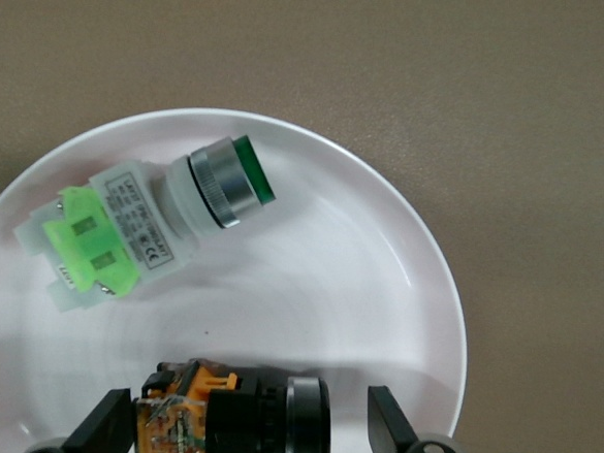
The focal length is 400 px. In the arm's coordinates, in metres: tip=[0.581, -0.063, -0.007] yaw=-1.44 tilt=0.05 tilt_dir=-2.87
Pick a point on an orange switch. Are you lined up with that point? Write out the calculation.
Orange switch: pixel (232, 432)
Spot straight below the gripper: (249, 394)
Gap right in the picture ≈ -0.005 m
Gap up in the picture ≈ 0.003 m
Picture right, in the arm's axes = (cos(yaw), sin(yaw)) = (cos(-1.44), sin(-1.44)) = (0.130, -0.991)
Picture up, in the arm's axes = (-sin(yaw), cos(yaw)) = (0.991, 0.130)
Move = gap right × picture right + gap up × picture up = -0.005 × (0.130, -0.991) + 0.003 × (0.991, 0.130) = (0.002, 0.005) m
Target = tip + move = (0.581, -0.063) + (0.002, 0.005) = (0.583, -0.058) m
Length of the move = √(0.002² + 0.005²) = 0.005 m
Lined up (within 0.02 m)? 0.005 < 0.02, so yes
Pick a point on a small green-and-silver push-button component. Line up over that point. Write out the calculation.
Small green-and-silver push-button component: pixel (145, 226)
Spot straight below the gripper: (249, 394)
Gap right in the picture ≈ -0.029 m
Gap up in the picture ≈ 0.073 m
Picture right, in the arm's axes = (cos(yaw), sin(yaw)) = (cos(-1.44), sin(-1.44)) = (0.130, -0.991)
Picture up, in the arm's axes = (-sin(yaw), cos(yaw)) = (0.991, 0.130)
Move = gap right × picture right + gap up × picture up = -0.029 × (0.130, -0.991) + 0.073 × (0.991, 0.130) = (0.069, 0.038) m
Target = tip + move = (0.581, -0.063) + (0.069, 0.038) = (0.650, -0.025) m
Length of the move = √(0.069² + 0.038²) = 0.079 m
Lined up to begin with (within 0.02 m)? 0.079 ≥ 0.02, so no
